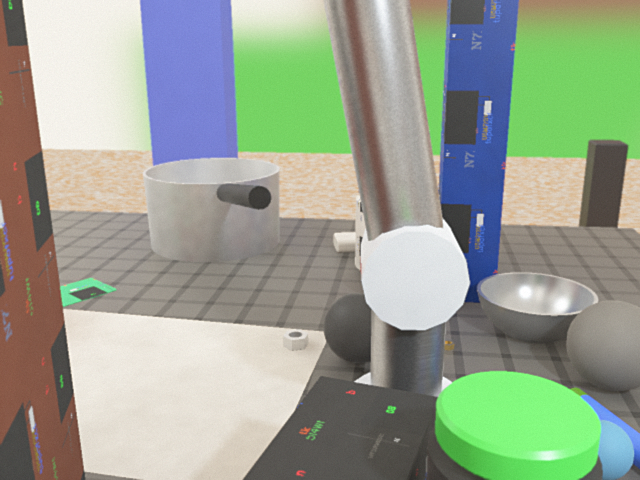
Is it the pot @ (205, 213) or the bowl @ (535, 300) that's farther from the camera?

The pot

Is it the ball @ (607, 345) or the plug @ (344, 242) that's farther from the camera?

The plug

Is it the point at (68, 385) or the point at (594, 310) that's farther from the camera?

The point at (594, 310)

Is it the point at (389, 396) or the point at (195, 423) that's farther from the camera?

The point at (195, 423)

Is it the point at (514, 355) or the point at (347, 53) that's farther from the camera?

The point at (514, 355)

Is the point at (42, 210) more than 70 centimetres from where the picture was taken?

No

